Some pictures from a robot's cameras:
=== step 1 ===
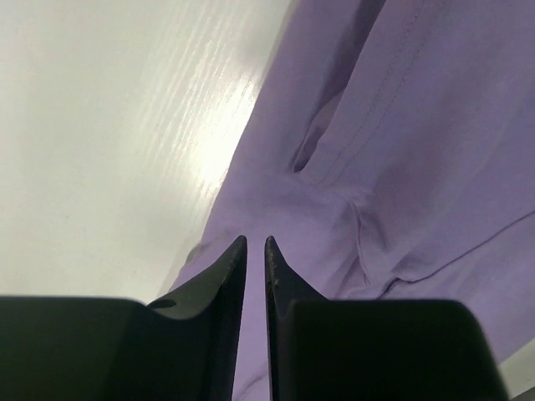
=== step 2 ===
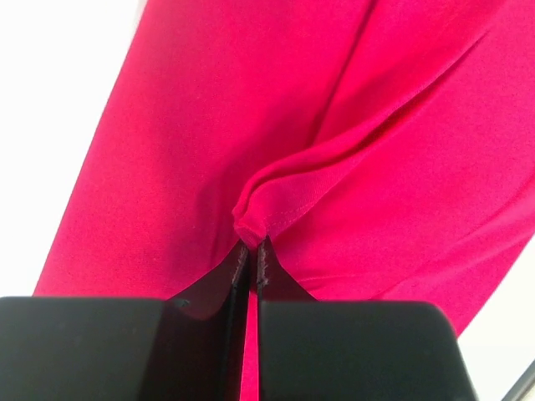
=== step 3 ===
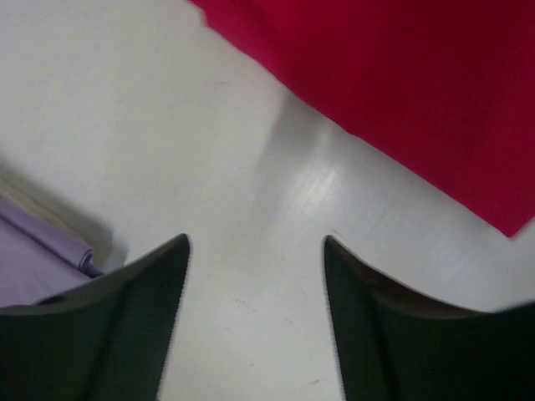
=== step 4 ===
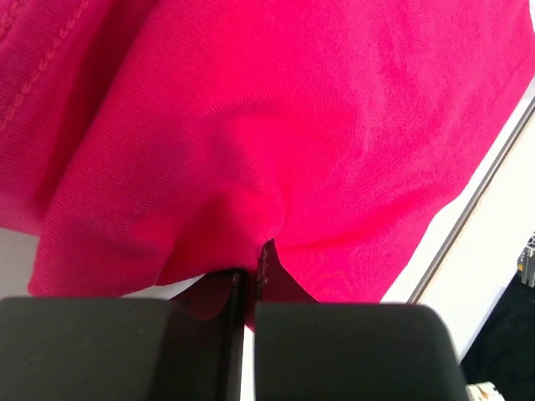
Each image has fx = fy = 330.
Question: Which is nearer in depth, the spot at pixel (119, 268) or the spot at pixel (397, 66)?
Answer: the spot at pixel (119, 268)

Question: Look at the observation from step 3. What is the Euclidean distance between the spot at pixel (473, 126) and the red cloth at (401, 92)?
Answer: ~3.8 centimetres

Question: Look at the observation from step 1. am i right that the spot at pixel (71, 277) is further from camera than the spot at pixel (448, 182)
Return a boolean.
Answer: true

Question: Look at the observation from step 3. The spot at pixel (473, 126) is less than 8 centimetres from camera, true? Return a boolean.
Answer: false

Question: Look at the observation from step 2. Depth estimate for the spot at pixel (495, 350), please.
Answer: ~23.9 centimetres

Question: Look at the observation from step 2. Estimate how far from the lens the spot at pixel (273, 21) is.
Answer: ~12.9 centimetres

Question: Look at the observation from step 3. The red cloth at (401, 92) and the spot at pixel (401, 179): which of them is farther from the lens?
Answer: the spot at pixel (401, 179)

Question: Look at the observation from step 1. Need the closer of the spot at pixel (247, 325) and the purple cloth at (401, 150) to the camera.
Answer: the purple cloth at (401, 150)

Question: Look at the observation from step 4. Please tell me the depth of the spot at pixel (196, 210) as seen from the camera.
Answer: ~10.1 centimetres

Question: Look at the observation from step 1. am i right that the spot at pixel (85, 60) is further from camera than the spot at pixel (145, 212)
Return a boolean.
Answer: false

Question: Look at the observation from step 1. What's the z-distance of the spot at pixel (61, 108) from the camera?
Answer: ~18.2 centimetres

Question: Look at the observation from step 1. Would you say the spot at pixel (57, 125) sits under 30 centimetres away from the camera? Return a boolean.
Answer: true

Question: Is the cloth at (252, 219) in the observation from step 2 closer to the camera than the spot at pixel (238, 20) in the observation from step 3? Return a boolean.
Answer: true

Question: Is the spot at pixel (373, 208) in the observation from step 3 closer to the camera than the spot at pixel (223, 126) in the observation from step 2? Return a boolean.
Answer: false

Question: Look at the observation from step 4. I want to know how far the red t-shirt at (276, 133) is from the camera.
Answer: ~11.1 centimetres

